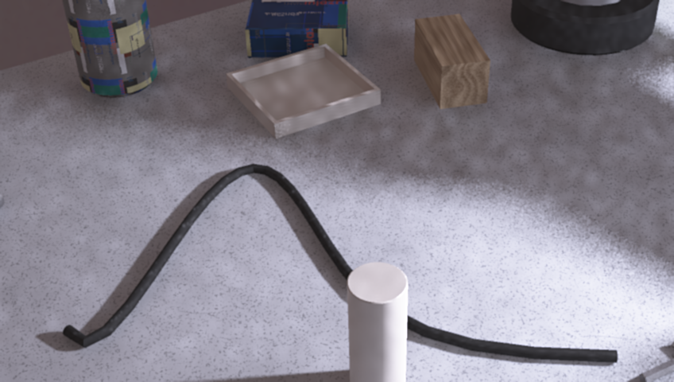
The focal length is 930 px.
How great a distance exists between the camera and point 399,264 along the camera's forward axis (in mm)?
581

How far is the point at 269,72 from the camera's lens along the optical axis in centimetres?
76.6

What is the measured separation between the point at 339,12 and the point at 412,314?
339 millimetres

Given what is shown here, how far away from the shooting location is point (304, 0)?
0.82 meters

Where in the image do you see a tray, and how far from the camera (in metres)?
(302,90), 0.744 metres

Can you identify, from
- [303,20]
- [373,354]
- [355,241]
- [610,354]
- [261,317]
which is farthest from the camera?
[303,20]

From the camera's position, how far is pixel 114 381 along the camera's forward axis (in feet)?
1.68

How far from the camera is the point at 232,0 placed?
2337 mm

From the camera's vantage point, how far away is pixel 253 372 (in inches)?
20.21

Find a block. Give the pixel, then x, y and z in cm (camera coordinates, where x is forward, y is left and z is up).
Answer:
(451,61), at (70.4, -8.7, 9.8)

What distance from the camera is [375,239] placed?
600 mm

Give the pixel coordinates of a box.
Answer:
[296, 26]

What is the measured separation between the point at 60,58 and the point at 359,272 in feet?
1.48

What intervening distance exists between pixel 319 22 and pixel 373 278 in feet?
1.23

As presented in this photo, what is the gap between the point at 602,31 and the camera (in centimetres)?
76.4

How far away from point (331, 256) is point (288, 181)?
83 millimetres

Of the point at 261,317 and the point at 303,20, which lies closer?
the point at 261,317

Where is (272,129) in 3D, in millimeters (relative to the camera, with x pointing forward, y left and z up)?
(696, 48, 46)

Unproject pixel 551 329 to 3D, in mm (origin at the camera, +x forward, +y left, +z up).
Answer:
(533, -123, -79)

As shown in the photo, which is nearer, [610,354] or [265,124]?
[610,354]
